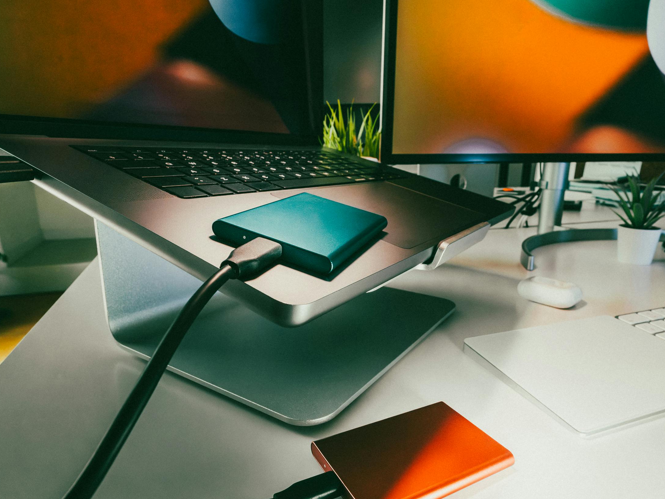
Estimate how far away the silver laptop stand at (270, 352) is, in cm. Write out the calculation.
Opposite edges: (96, 228), (454, 309)
True size ≈ 29.2 cm
Apparent size = √((454 − 96)² + (309 − 228)²) = 367 px
Focal length ≈ 410 px
Depth = focal length × true size / apparent size = 410 × 29.2 / 367 = 32.6 cm
